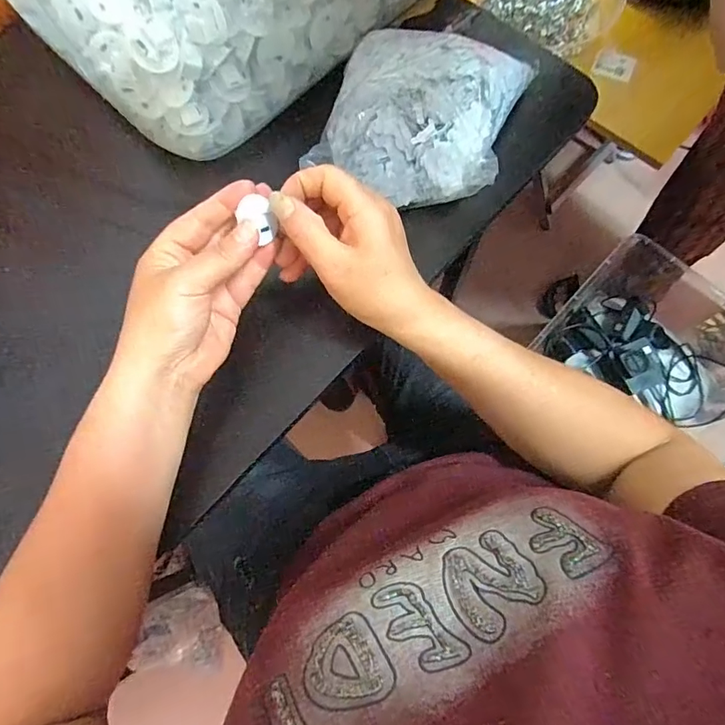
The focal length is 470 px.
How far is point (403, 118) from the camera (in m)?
0.365
